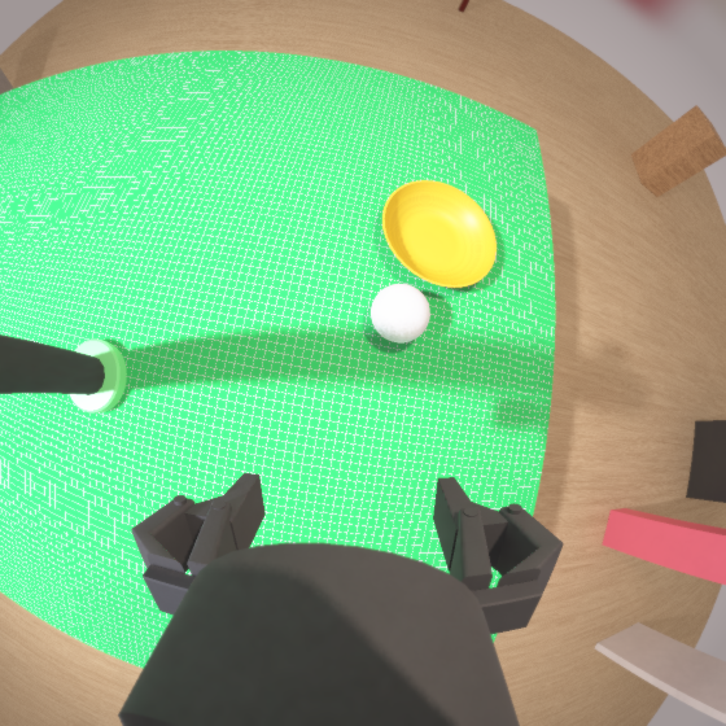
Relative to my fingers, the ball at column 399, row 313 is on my right.
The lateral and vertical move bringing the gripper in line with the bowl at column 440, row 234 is eleven centimetres to the right and seventeen centimetres up.
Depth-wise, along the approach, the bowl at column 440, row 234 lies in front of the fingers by thirty-five centimetres.
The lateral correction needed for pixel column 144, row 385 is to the left.
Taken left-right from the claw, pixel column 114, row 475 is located thirty centimetres to the left.
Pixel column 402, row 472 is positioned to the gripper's right.
